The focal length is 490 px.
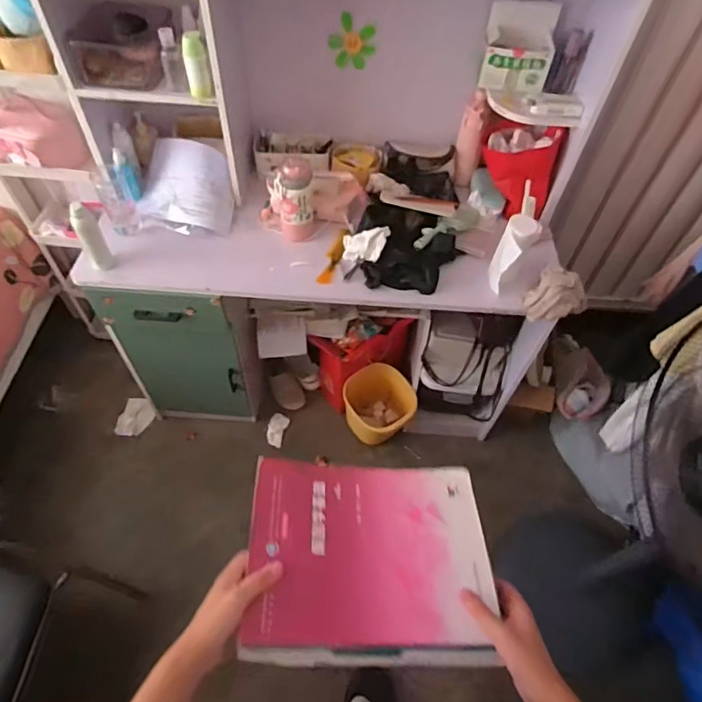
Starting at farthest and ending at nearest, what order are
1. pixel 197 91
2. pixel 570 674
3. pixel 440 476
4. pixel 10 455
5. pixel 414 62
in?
pixel 10 455, pixel 570 674, pixel 414 62, pixel 197 91, pixel 440 476

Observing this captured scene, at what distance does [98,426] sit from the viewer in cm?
171.0

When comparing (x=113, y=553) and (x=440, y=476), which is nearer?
(x=440, y=476)

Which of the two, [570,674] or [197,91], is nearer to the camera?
[197,91]

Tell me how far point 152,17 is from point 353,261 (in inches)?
27.15

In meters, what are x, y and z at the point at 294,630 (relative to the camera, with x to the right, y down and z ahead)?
(-0.060, 0.293, 0.510)

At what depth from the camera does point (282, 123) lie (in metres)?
1.284

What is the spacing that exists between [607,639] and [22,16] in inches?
81.56

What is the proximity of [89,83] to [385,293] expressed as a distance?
0.810 meters

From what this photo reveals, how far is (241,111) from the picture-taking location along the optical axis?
1.246 metres

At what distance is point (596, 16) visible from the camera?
1.033 metres

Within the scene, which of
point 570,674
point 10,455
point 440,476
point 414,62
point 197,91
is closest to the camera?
point 440,476

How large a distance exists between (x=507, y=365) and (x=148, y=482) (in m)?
1.261

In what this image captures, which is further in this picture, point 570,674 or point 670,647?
point 570,674

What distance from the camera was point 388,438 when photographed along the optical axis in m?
1.621

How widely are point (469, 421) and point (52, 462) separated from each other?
1.424 metres

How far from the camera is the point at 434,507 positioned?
61.3 cm

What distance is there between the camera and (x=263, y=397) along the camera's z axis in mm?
1732

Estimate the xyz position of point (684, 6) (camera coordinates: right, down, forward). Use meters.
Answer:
(0.693, -0.716, 1.018)

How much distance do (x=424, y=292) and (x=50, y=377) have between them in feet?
4.481

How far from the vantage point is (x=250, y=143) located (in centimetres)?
129.7

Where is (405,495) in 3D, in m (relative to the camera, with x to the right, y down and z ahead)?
(0.070, 0.184, 0.620)

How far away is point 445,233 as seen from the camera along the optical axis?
1193 millimetres
